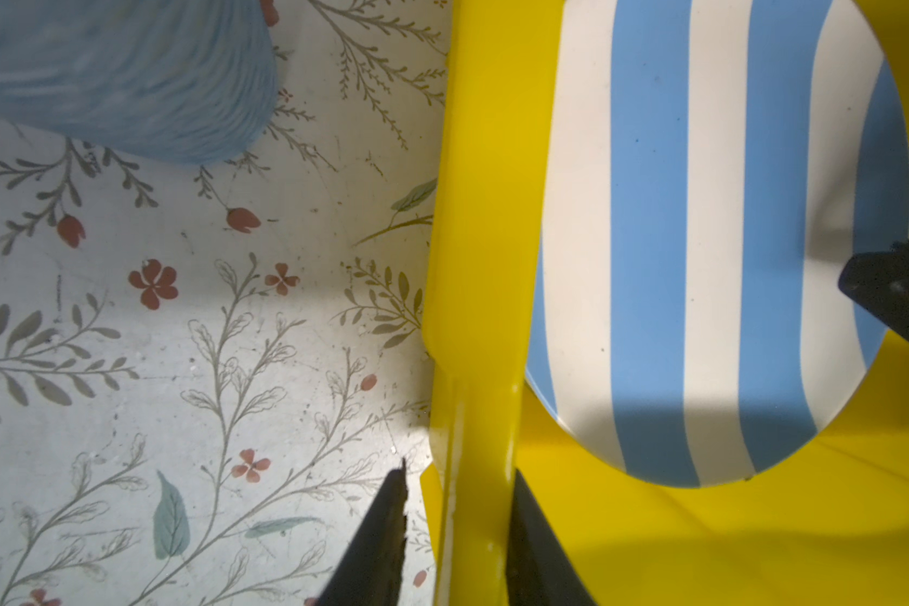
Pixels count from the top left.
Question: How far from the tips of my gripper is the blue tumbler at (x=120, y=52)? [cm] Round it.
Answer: 11 centimetres

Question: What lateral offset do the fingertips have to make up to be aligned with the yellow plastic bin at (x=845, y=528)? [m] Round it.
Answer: right: 0.16 metres

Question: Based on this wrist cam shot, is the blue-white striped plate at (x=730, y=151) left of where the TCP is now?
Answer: no

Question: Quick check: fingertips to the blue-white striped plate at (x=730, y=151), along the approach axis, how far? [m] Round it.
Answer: 0.09 metres

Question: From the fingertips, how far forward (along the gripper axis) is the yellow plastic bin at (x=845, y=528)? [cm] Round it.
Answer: 2 centimetres

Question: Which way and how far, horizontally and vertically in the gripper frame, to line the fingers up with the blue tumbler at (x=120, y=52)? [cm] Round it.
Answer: left: 5 centimetres, up: 9 centimetres

